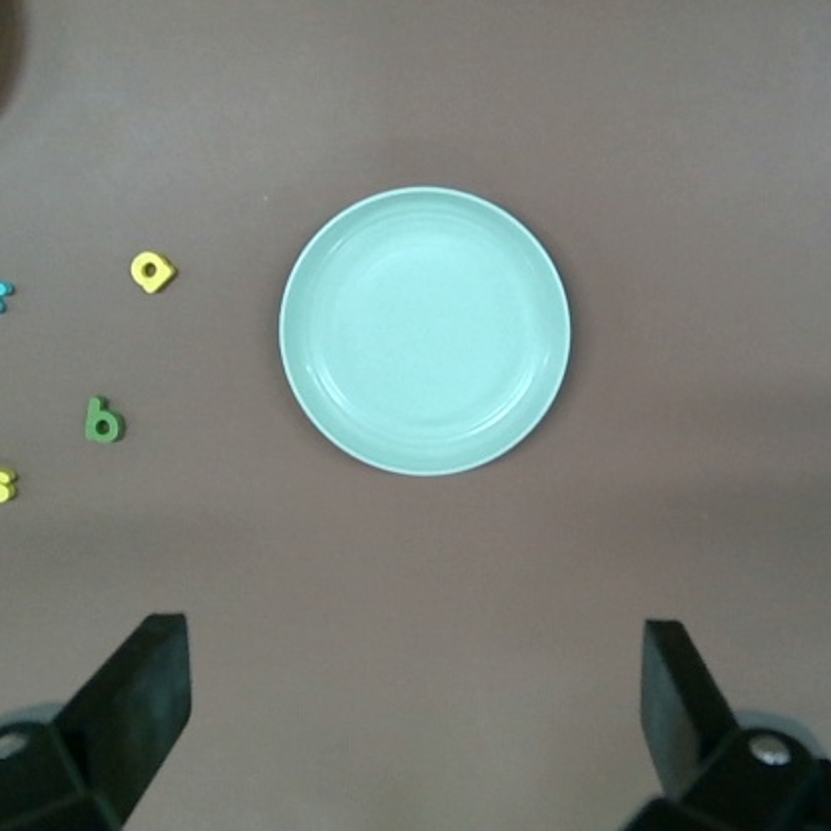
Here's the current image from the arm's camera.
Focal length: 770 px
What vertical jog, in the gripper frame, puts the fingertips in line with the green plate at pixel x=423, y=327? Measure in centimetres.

up 3.5 cm

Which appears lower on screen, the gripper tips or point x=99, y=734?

point x=99, y=734

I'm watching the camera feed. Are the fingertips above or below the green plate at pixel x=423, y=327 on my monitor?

below

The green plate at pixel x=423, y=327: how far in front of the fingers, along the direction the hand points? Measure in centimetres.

39.1 cm

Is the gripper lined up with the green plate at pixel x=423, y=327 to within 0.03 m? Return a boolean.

false

